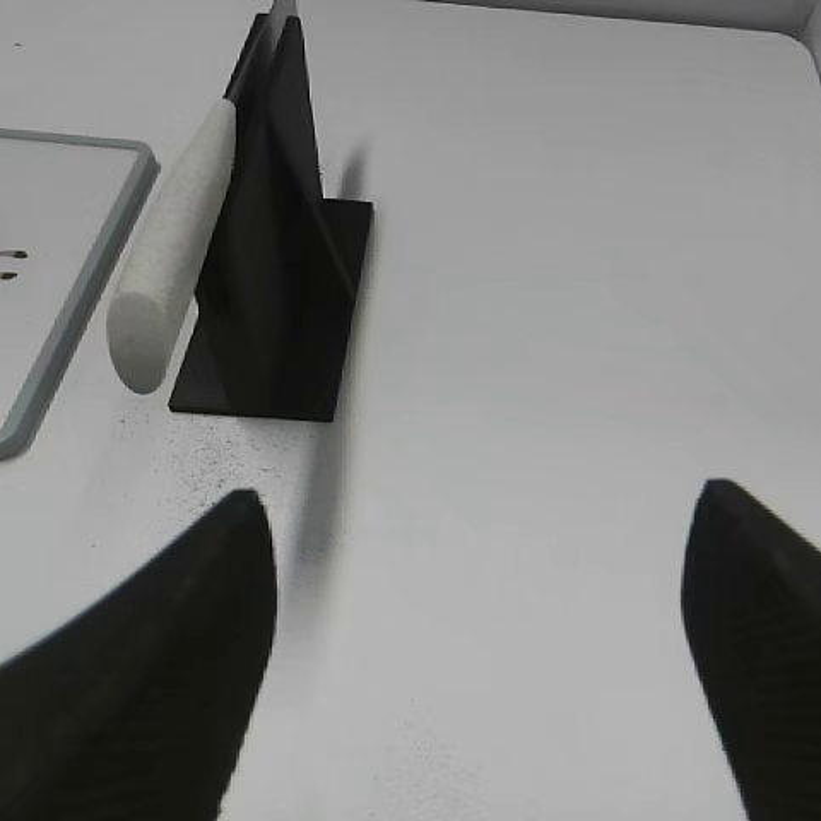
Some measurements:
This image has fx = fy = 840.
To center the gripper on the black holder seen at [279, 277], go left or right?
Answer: left
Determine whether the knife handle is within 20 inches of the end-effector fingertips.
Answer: yes
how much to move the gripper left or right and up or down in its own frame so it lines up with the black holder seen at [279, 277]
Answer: 3.7 inches left, 1.9 inches down
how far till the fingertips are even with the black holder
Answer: 11.3 inches
